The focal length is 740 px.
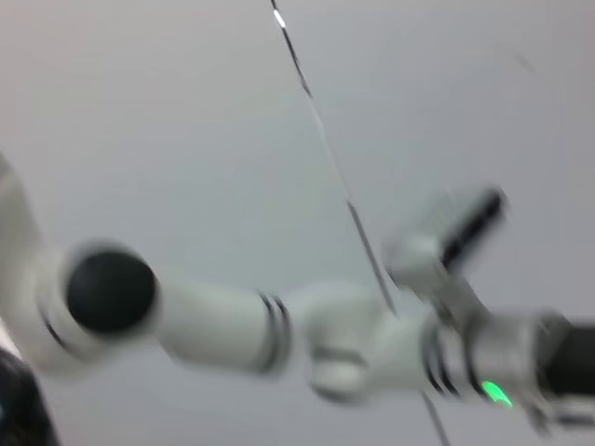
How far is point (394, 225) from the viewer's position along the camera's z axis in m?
0.85

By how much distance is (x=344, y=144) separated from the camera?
852mm

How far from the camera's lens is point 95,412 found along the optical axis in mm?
854

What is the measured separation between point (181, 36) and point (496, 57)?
360mm

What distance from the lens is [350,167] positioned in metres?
0.85

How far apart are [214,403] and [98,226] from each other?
24.1cm

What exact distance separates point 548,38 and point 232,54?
0.36m

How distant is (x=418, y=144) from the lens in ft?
2.79

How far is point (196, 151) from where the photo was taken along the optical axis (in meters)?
0.86

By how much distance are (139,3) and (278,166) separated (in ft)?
0.81

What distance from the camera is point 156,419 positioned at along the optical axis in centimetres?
85.0

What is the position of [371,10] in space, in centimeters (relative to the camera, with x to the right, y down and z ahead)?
(8.5, -24.3, 85.5)

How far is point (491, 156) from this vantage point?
0.85 m

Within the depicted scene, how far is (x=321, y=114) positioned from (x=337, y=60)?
0.212ft

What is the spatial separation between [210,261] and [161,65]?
23.1 cm

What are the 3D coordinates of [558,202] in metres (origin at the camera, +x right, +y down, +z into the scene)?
(0.296, -0.024, 0.843)

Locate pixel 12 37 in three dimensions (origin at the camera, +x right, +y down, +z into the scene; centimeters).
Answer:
(-32.4, -21.2, 86.5)

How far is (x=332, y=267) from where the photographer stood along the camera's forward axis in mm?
848
